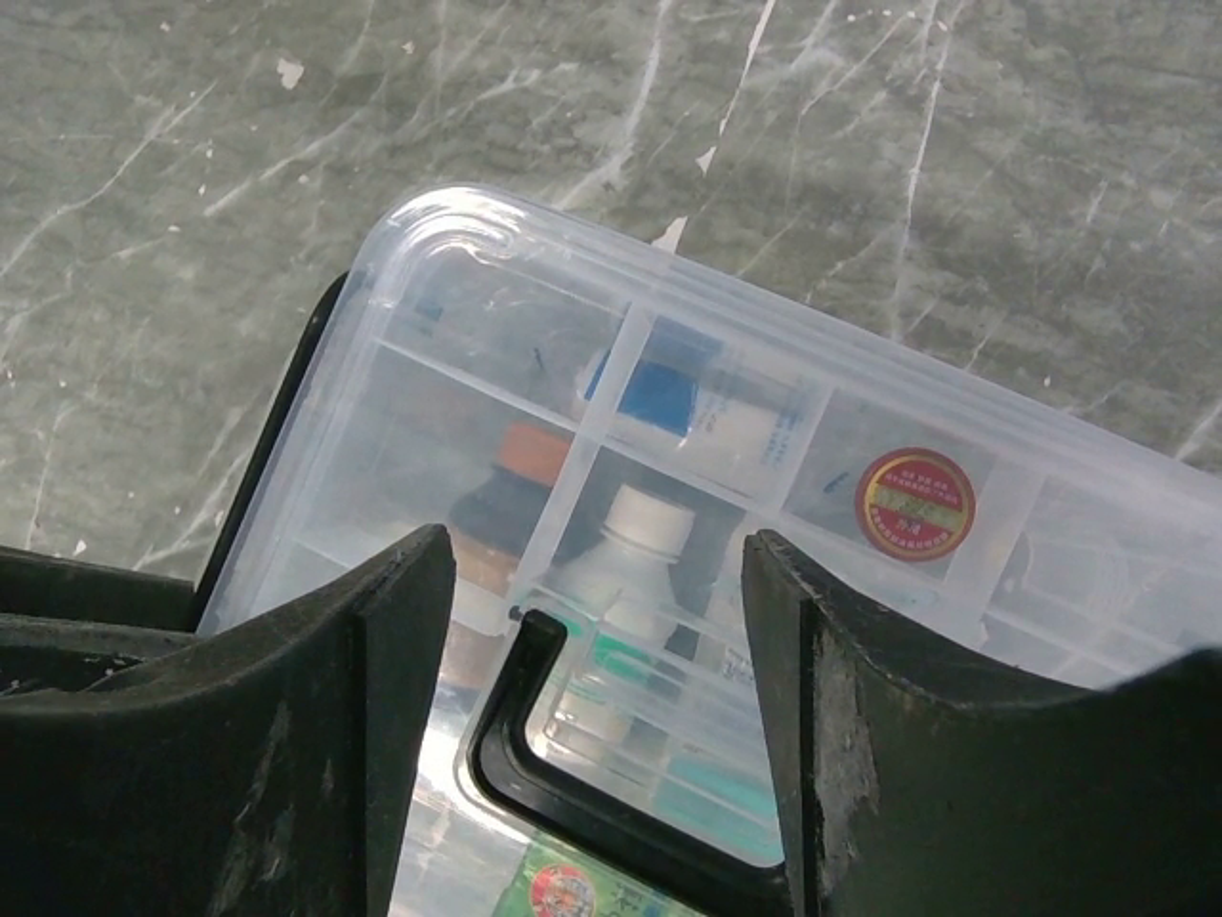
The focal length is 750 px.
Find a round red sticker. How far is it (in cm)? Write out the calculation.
Location: (913, 495)
Opposite edges: (856, 504), (974, 504)
Size in the image = 974 - 856 = 118 px
Actual size: about 2.4 cm
Distance from the camera = focal length * actual size / size in the image = 750 * 2.4 / 118 = 15.3 cm
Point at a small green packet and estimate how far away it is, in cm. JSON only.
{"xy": [558, 883], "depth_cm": 16.3}
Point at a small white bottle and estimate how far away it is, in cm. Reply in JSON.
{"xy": [617, 581], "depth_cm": 15.9}
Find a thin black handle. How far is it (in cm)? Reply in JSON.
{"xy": [663, 858], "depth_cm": 15.2}
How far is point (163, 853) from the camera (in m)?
0.061
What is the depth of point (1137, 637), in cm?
14.9
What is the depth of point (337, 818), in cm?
9.3
